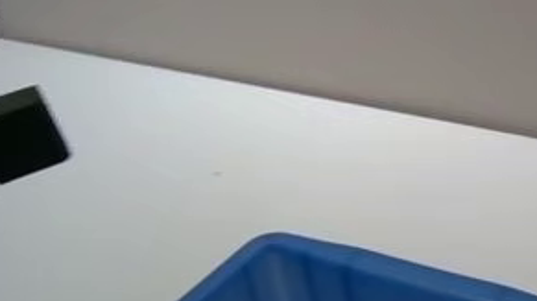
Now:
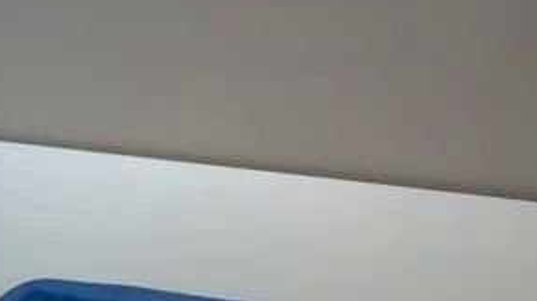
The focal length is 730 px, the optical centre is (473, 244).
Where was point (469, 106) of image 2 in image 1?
out of view
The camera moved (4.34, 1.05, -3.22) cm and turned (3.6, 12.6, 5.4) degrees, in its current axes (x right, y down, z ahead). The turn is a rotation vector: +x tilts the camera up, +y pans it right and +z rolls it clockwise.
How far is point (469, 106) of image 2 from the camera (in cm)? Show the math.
Match in image 1: out of view, so can't triangulate
Estimated depth ≈ 52.6 cm
